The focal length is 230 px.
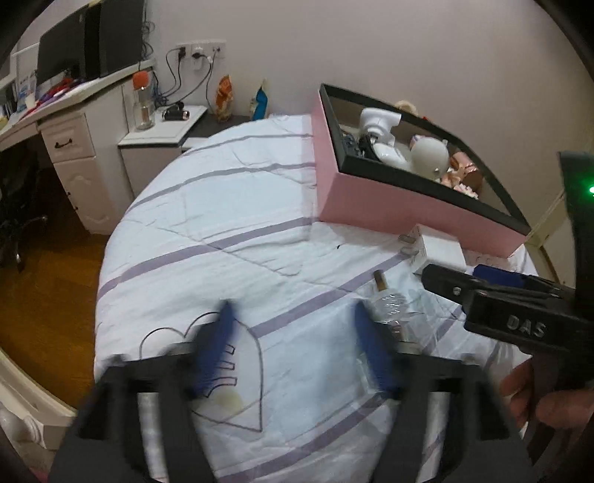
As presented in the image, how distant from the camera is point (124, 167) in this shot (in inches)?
29.79

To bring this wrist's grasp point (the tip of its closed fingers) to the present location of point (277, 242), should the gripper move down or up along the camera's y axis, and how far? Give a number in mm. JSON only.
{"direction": "up", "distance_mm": 36}

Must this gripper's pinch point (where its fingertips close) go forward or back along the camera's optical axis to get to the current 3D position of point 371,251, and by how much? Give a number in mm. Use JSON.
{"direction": "forward", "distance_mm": 33}

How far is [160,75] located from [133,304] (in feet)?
3.932

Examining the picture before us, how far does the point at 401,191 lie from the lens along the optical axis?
0.485 ft

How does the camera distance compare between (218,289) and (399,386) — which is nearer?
(399,386)

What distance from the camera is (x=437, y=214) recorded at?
161 mm

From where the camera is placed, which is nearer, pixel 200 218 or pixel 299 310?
pixel 299 310

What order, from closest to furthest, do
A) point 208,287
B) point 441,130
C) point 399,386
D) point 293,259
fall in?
point 399,386 → point 208,287 → point 293,259 → point 441,130

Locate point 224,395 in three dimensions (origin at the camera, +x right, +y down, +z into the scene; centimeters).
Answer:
(-3.2, 7.1, 8.7)

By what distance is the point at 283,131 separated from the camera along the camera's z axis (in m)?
0.260

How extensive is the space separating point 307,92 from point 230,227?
1.047m

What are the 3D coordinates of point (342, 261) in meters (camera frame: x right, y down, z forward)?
(0.035, 0.012, 0.152)

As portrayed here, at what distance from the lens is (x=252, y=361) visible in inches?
3.96

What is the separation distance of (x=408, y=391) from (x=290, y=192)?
0.165 metres

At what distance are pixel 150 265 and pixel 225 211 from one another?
0.214 feet

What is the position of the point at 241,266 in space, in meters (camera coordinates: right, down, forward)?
(-0.030, 0.013, 0.134)

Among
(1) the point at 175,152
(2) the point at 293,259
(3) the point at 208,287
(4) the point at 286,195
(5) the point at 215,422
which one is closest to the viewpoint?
(5) the point at 215,422

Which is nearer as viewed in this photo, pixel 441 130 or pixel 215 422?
pixel 215 422

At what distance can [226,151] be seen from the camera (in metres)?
0.207

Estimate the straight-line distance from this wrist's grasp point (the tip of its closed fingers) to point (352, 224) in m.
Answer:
0.082

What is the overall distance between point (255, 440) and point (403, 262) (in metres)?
0.156

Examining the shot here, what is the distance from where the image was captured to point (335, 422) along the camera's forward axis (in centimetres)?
8.7

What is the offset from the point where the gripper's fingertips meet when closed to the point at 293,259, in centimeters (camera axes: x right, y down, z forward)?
(0.2, -2.5, 1.5)

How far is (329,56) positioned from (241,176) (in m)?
0.998

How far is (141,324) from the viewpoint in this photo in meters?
0.097

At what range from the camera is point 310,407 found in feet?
0.298
